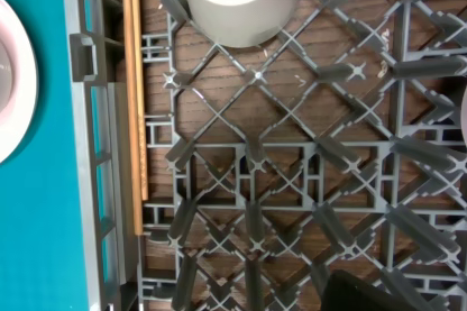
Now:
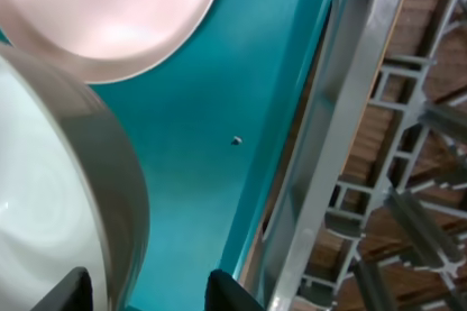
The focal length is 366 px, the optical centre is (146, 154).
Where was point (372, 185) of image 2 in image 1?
[172, 202]
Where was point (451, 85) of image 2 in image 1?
[197, 124]
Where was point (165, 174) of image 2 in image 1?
[45, 229]
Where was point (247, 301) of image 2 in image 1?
on the gripper
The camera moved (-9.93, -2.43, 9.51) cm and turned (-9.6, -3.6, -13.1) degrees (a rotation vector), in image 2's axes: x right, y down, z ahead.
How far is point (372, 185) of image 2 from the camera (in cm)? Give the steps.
Same point in image 1: (172, 202)
Lens distortion: small
Without the rotation = (172, 202) rotated by (9.6, 3.6, 13.1) degrees = (190, 148)
Shift in x = 190 − 372 = -182 px
Pixels from centre = 190 − 146 = 44 px
Depth = (focal length × move right − pixels from centre × move ahead) ÷ shift = (366 × (-9.93) − 44 × 9.51) ÷ (-182) = (-3634.38 − 418.44) ÷ (-182) = -4052.82 ÷ (-182) = 22.3 cm
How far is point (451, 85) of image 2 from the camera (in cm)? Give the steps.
Same point in image 1: (197, 124)
Lens distortion: small
Without the rotation = (197, 124) rotated by (9.6, 3.6, 13.1) degrees = (235, 76)
Shift in x = 235 − 451 = -216 px
Pixels from centre = 235 − 146 = 89 px
Depth = (focal length × move right − pixels from centre × move ahead) ÷ shift = (366 × (-9.93) − 89 × 9.51) ÷ (-216) = (-3634.38 − 846.39) ÷ (-216) = -4480.77 ÷ (-216) = 20.7 cm
